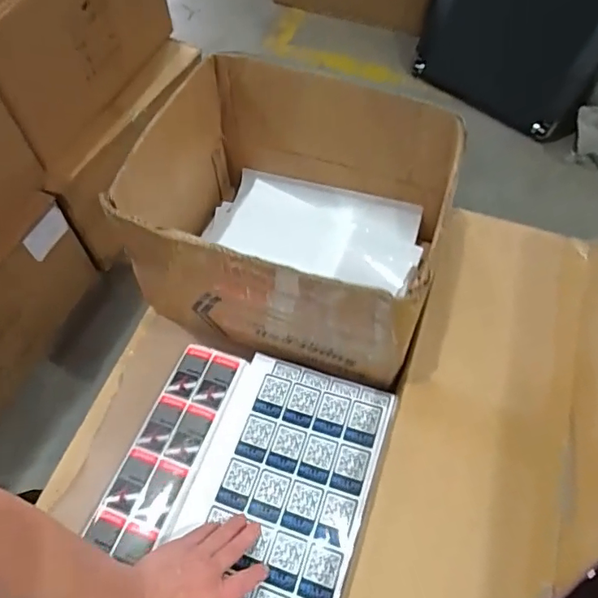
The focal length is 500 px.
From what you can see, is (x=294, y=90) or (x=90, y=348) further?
(x=90, y=348)

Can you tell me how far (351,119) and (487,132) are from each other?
3.895ft

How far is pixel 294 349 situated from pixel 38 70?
3.040ft

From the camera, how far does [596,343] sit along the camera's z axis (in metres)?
0.577

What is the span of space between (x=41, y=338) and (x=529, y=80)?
1.840m

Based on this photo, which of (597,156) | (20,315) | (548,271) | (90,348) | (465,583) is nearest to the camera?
(465,583)

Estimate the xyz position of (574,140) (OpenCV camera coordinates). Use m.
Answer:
(0.838, -0.482, 1.532)

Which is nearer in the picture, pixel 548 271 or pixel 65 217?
pixel 548 271

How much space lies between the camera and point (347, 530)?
0.517 meters

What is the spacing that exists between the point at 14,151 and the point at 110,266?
14.32 inches

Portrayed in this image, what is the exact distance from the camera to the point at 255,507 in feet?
1.760

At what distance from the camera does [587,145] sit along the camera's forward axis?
57.21 inches

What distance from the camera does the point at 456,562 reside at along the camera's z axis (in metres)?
0.449

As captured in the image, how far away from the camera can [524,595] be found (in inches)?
16.76

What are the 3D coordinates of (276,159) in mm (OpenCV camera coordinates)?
(-32, -199, 716)

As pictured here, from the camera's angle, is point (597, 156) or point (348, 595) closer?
point (348, 595)

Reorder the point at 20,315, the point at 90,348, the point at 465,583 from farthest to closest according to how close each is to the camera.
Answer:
the point at 90,348, the point at 20,315, the point at 465,583

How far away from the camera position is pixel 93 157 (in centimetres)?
107.6

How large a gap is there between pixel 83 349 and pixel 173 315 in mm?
541

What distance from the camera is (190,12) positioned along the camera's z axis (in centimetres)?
185.8

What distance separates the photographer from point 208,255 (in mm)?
484

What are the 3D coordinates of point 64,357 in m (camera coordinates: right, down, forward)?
(-0.516, 0.130, 1.106)

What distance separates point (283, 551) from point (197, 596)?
10.9cm
